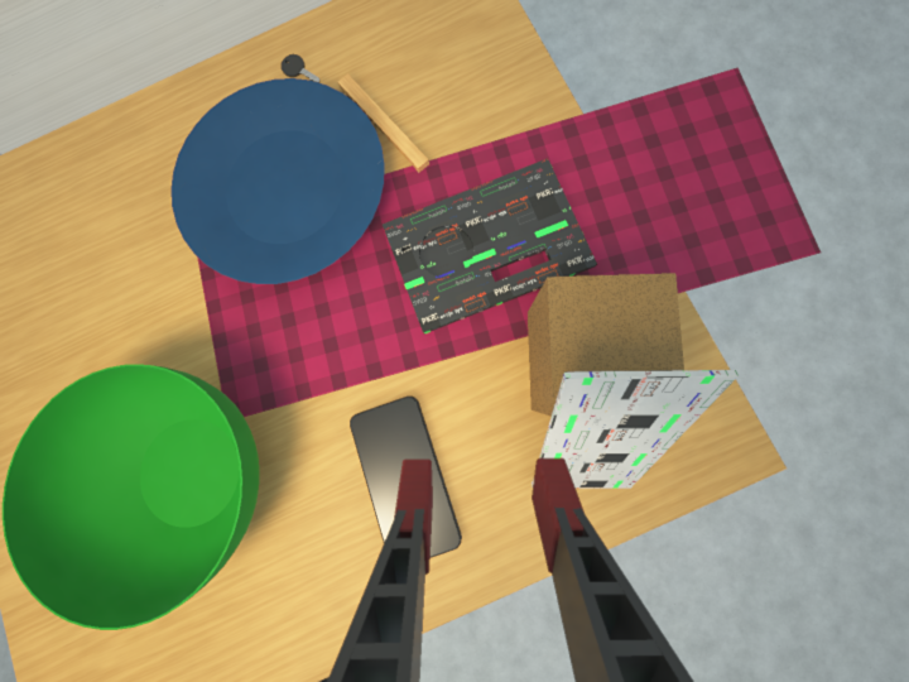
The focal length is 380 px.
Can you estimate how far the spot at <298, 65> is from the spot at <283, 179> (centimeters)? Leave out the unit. 14
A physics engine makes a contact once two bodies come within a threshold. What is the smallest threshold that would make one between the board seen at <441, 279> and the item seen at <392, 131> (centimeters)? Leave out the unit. 4
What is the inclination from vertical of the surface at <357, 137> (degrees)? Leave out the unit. 69
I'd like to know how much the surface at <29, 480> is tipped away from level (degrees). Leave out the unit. 83
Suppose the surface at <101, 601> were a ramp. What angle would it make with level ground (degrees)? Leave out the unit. 76
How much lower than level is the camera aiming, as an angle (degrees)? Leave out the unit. 81
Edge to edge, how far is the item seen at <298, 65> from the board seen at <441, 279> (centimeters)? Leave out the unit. 19
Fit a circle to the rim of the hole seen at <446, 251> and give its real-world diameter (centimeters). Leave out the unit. 5
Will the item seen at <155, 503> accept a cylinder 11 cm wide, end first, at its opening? Yes
